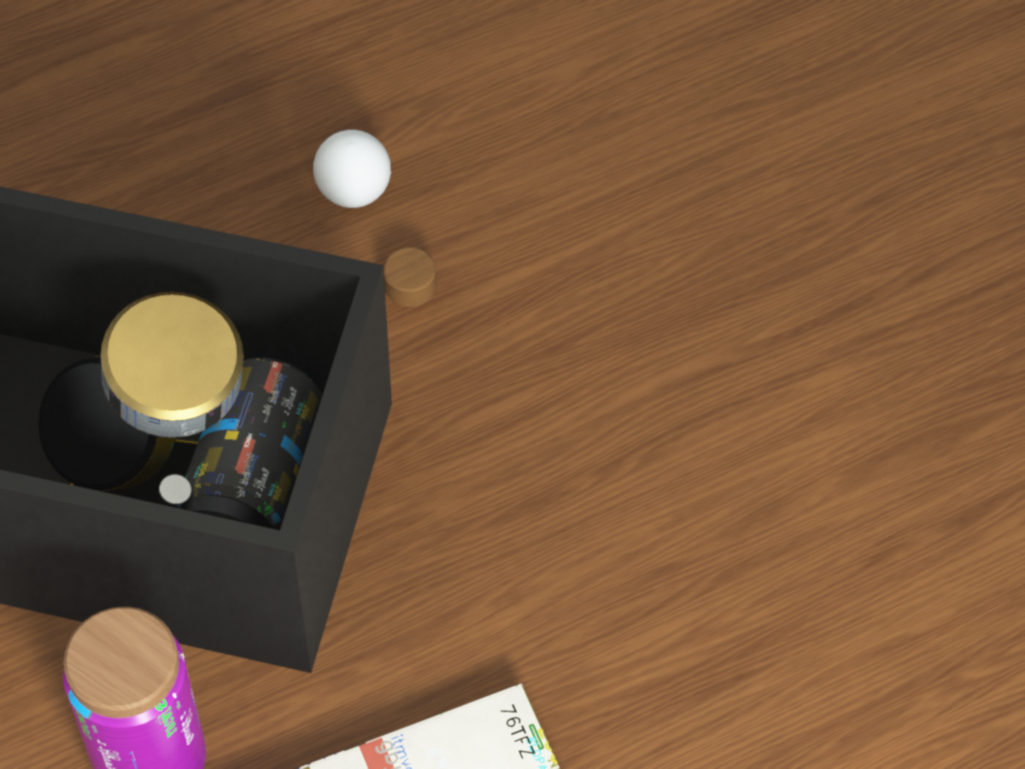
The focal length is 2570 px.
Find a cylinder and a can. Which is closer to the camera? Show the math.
Cylinder: pixel (410, 277), depth ≈ 173.1 cm
Can: pixel (172, 364), depth ≈ 154.1 cm
Depths: 154.1 < 173.1
Closer: can
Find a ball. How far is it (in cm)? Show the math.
Location: (352, 168)
Edge pixels: (351, 130), (351, 207)
Size in the image = 207 - 130 = 77 px
True size ≈ 5.2 cm
Depth = focal length · true size / size in the image = 2570 · 5.2 / 77 = 173.6 cm
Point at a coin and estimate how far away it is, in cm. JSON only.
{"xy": [175, 490], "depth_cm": 153.8}
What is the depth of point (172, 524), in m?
1.47
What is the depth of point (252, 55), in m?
1.85
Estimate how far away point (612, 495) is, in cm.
167.4
